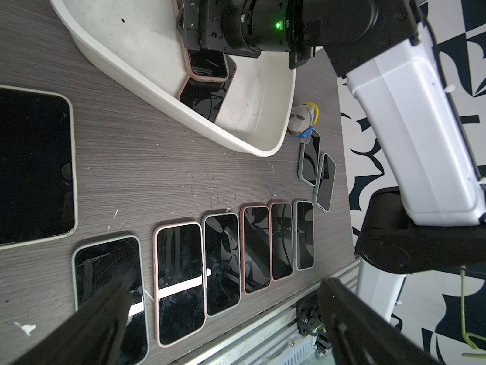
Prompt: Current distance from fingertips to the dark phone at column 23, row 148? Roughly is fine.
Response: Approximately 254 mm.

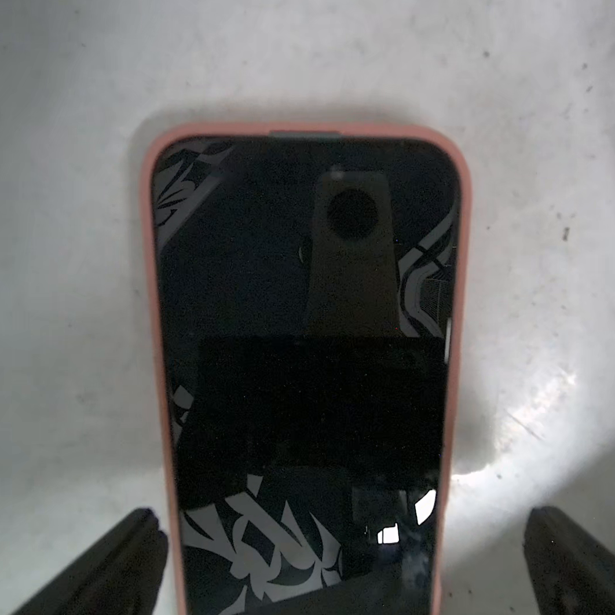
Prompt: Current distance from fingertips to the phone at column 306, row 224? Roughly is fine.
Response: Approximately 70 mm.

